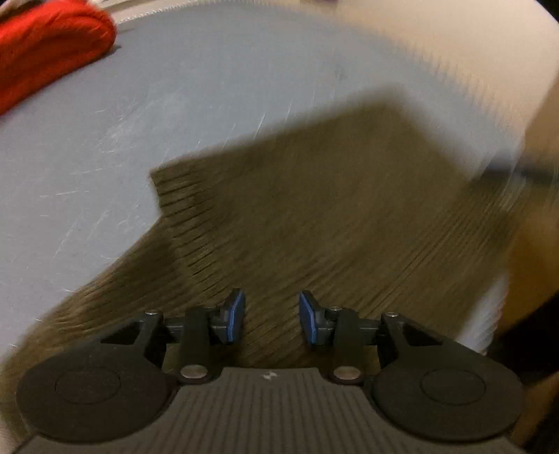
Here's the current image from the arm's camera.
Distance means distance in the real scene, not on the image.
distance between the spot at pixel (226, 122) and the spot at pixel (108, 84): 30.9 cm
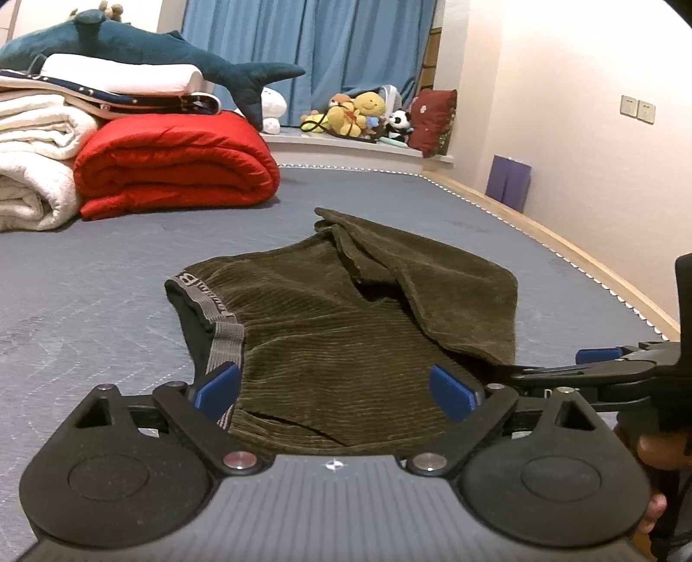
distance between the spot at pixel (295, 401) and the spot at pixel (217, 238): 43.8 cm
